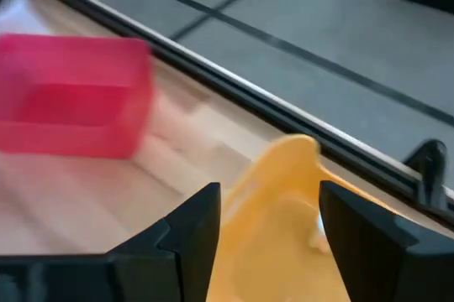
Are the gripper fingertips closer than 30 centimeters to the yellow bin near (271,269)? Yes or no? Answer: yes
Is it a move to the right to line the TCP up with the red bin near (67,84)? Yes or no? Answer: no
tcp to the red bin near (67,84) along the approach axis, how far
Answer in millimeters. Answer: The red bin near (67,84) is 268 millimeters ahead.
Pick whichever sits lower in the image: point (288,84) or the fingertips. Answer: In the image, the fingertips appear lower than point (288,84).
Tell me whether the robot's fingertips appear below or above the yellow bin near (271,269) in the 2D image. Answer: The robot's fingertips appear above the yellow bin near (271,269) in the 2D image.
